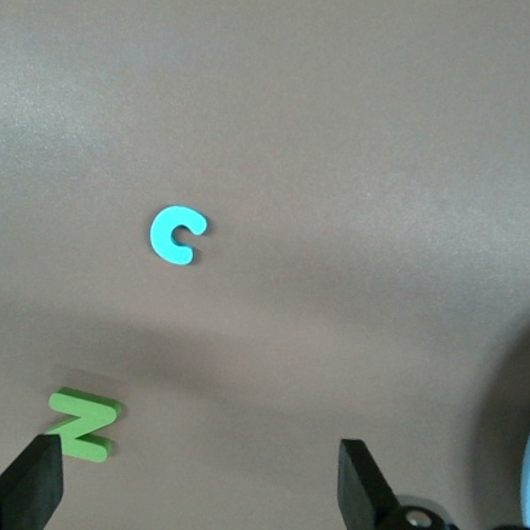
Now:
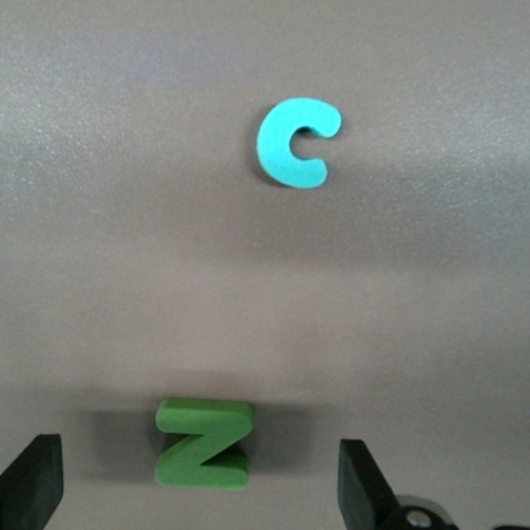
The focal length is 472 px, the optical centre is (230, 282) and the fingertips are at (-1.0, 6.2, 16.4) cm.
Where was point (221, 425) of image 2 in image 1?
[95, 412]
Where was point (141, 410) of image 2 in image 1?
[40, 392]
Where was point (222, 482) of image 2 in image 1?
[88, 454]
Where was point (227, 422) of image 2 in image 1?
[99, 411]
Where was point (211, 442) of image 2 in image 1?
[85, 424]
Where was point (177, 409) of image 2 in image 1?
[66, 396]
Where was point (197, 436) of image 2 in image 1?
[76, 417]
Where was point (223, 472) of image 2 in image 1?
[90, 446]
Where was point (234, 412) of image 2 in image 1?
[106, 405]
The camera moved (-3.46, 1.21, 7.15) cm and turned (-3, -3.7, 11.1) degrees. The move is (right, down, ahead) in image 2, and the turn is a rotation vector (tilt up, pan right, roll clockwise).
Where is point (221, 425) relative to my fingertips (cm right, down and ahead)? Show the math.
In image 1: (95, 412)
Lens distortion: small
Corrected for the turn = (95, 412) rotated by (3, 3.7, -11.1) degrees = (153, 404)
Disparity in x = 153 - 221 = -68 px
Pixels from centre = 153 - 230 = -77 px
Depth = (focal length · move right - pixels from centre · move ahead) / disparity = (472 · (-3.46) - (-77) · 7.15) / (-68) = (-1633.12 - (-550.55)) / (-68) = -1082.57 / (-68) = 15.9 cm
Right of the camera = (x - centre x) · depth / focal length = (221 - 230) · 15.9 / 472 = -0.3 cm
Down from the camera = (y - centre y) · depth / focal length = (425 - 282) · 15.9 / 472 = 4.8 cm
Offset = (right, down, depth) - fingertips = (-0.3, 4.8, 15.9) - (-1.0, 6.2, 16.4) = (0.7, -1.4, -0.5) cm
Between the fingers? maybe
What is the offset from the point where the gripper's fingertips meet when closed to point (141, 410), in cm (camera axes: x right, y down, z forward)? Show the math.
In image 1: (40, 392)
Lens distortion: small
Corrected for the turn = (40, 392) rotated by (3, 3.7, -11.1) degrees = (98, 395)
Disparity in x = 98 - 141 = -43 px
Pixels from centre = 98 - 230 = -132 px
Depth = (focal length · move right - pixels from centre · move ahead) / disparity = (472 · (-3.46) - (-132) · 7.15) / (-43) = (-1633.12 - (-943.8)) / (-43) = -689.32 / (-43) = 16.0 cm
Right of the camera = (x - centre x) · depth / focal length = (141 - 230) · 16.0 / 472 = -3.0 cm
Down from the camera = (y - centre y) · depth / focal length = (410 - 282) · 16.0 / 472 = 4.3 cm
Offset = (right, down, depth) - fingertips = (-3.0, 4.3, 16.0) - (-1.0, 6.2, 16.4) = (-2.0, -1.9, -0.4) cm
Between the fingers? no
